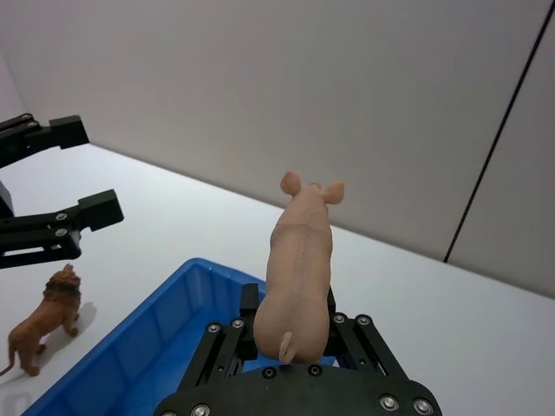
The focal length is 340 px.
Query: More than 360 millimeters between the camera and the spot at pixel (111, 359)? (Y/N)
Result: N.
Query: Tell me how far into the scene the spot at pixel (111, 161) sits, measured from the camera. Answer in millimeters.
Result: I'd estimate 662 millimeters.
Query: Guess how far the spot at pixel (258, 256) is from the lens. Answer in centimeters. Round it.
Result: Depth: 48 centimeters.
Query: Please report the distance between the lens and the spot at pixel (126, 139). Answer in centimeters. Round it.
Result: Depth: 69 centimeters.
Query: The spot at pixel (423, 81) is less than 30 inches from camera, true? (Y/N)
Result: Y.
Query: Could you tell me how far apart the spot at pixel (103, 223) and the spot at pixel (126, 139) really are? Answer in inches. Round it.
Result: Looks like 22 inches.
